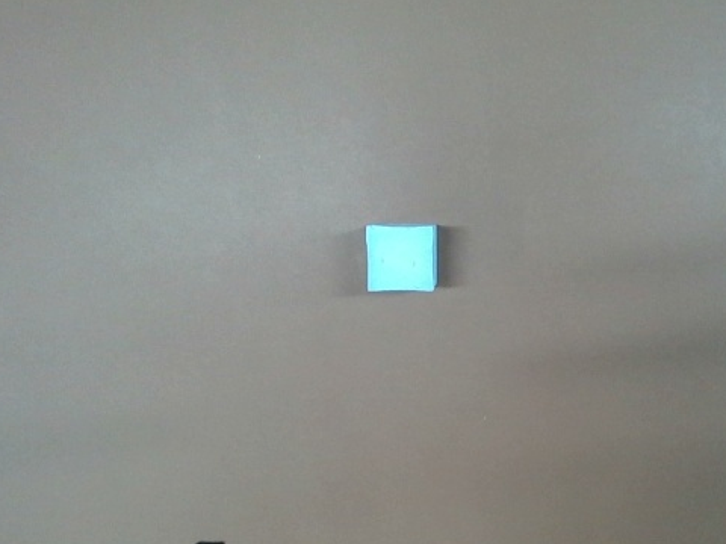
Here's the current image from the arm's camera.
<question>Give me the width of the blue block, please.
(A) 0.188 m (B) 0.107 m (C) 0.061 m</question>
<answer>(C)</answer>
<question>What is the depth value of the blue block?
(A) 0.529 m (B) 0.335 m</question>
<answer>(A)</answer>
